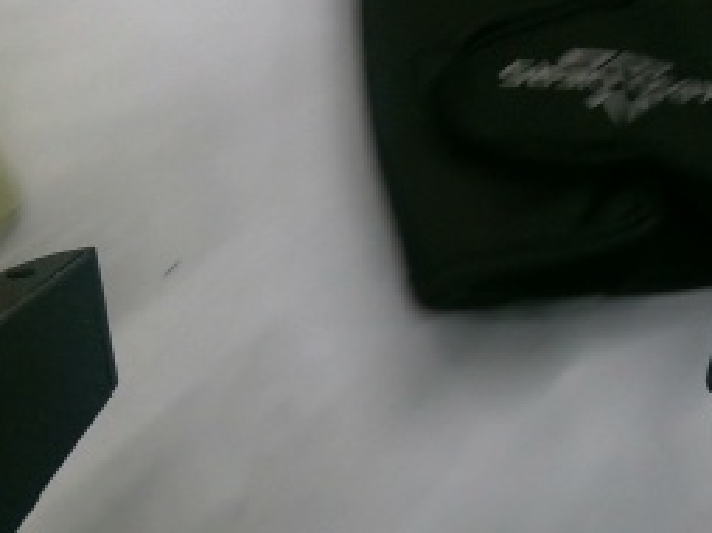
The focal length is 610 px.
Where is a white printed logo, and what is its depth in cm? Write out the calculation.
Pixel: (632, 82)
Endpoints: (511, 62), (686, 103)
Span in the image = √((686 - 511)² + (103 - 62)²) = 180 px
True span ≈ 4.1 cm
Distance = focal length × true span / span in the image = 610 × 4.1 / 180 = 13.9 cm
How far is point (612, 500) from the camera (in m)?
0.127
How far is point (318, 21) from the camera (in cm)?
17.2
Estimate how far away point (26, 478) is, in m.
0.067
